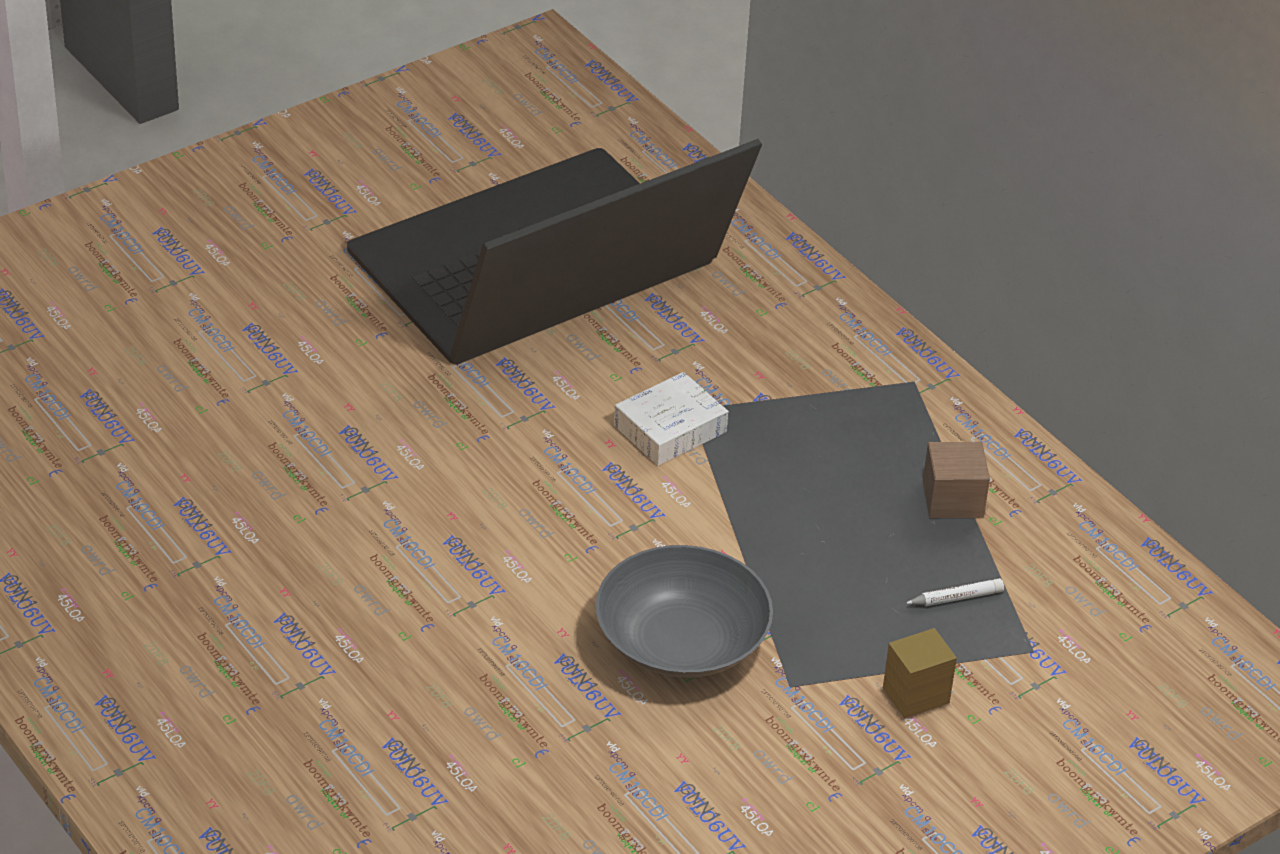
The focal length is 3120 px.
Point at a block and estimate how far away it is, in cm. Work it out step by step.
Pixel: (919, 673)
Edge pixels: (908, 637), (931, 708)
Span in the image = √((931 − 908)² + (708 − 637)²) = 75 px
True span ≈ 7.1 cm
Distance from the camera = focal length × true span / span in the image = 3120 × 7.1 / 75 = 295.4 cm
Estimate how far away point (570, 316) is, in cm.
321.0
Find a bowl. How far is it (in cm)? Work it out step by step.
Pixel: (684, 610)
Edge pixels: (596, 611), (772, 611)
Span in the image = 772 − 596 = 176 px
True span ≈ 16.2 cm
Distance from the camera = focal length × true span / span in the image = 3120 × 16.2 / 176 = 287.2 cm
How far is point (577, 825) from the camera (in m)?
2.716
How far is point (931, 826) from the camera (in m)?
2.732
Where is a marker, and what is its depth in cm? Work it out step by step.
Pixel: (959, 593)
Edge pixels: (907, 603), (1003, 584)
Span in the image = √((1003 − 907)² + (603 − 584)²) = 98 px
True span ≈ 9.5 cm
Distance from the camera = focal length × true span / span in the image = 3120 × 9.5 / 98 = 302.4 cm
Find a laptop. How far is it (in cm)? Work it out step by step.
Pixel: (553, 250)
Edge pixels: (396, 304), (750, 172)
Span in the image = √((750 − 396)² + (304 − 172)²) = 378 px
True span ≈ 38.8 cm
Distance from the camera = focal length × true span / span in the image = 3120 × 38.8 / 378 = 320.3 cm
